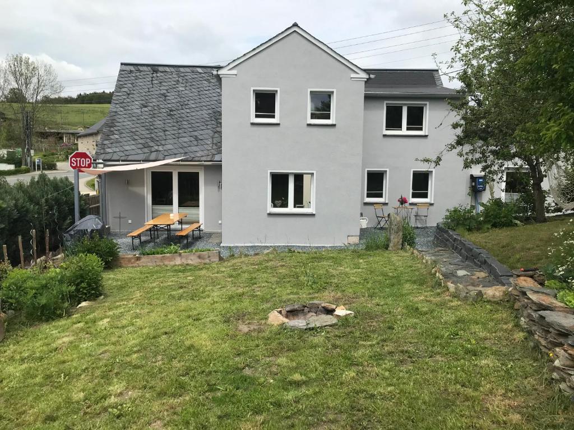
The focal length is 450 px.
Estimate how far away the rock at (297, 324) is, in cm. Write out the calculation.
Edge pixels: (283, 325), (307, 325)
Actual size ≈ 34.0 cm
Apparent size = 307 - 283 = 24 px
Distance = focal length · actual size / apparent size = 450 · 34.0 / 24 = 637.5 cm
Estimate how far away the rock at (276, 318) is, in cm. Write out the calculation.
Edge pixels: (267, 320), (289, 320)
Actual size ≈ 33.4 cm
Apparent size = 289 - 267 = 22 px
Distance = focal length · actual size / apparent size = 450 · 33.4 / 22 = 683.2 cm
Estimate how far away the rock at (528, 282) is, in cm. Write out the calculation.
Edge pixels: (512, 281), (540, 285)
Actual size ≈ 42.4 cm
Apparent size = √((540 - 512)² + (285 - 281)²) = 28 px
Distance = focal length · actual size / apparent size = 450 · 42.4 / 28 = 681.4 cm
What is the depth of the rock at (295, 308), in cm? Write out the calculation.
Edge pixels: (285, 309), (305, 306)
Actual size ≈ 32.5 cm
Apparent size = √((305 - 285)² + (309 - 306)²) = 20 px
Distance = focal length · actual size / apparent size = 450 · 32.5 / 20 = 731.2 cm
